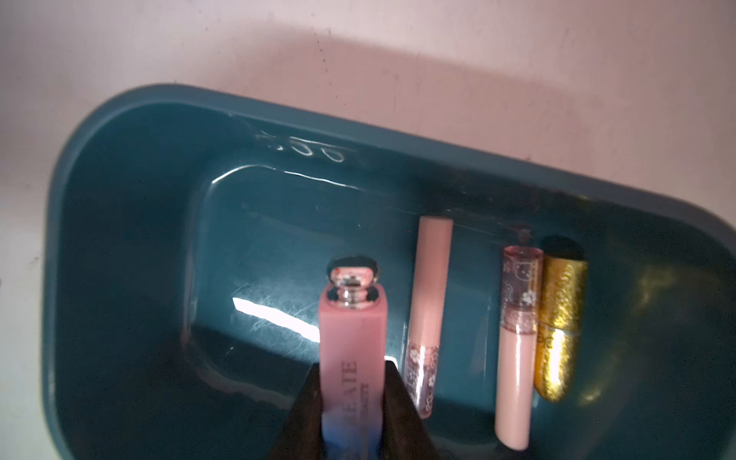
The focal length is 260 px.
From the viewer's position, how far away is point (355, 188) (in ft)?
0.48

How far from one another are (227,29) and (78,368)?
17.1 cm

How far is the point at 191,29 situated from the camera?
143 millimetres

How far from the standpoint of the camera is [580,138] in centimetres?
13.8

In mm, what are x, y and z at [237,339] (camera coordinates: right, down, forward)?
(-79, 66, 166)

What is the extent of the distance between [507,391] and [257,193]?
0.18 metres

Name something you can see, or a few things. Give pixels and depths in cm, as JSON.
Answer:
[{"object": "pink lipstick", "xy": [353, 318], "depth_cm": 7.0}]

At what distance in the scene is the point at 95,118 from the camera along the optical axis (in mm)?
89

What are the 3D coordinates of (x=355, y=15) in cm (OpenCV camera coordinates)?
(-0.2, -10.6, 13.7)

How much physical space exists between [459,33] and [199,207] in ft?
0.56

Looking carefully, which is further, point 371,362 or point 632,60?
point 632,60

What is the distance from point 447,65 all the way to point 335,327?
13.6 cm

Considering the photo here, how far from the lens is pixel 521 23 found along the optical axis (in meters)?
0.13

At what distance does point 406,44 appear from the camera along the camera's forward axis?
13.7 cm

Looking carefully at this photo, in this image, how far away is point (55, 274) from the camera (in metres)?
0.10

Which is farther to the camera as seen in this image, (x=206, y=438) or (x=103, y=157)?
(x=206, y=438)

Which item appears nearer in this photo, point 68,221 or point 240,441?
point 68,221

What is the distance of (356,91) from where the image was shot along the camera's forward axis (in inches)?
5.58
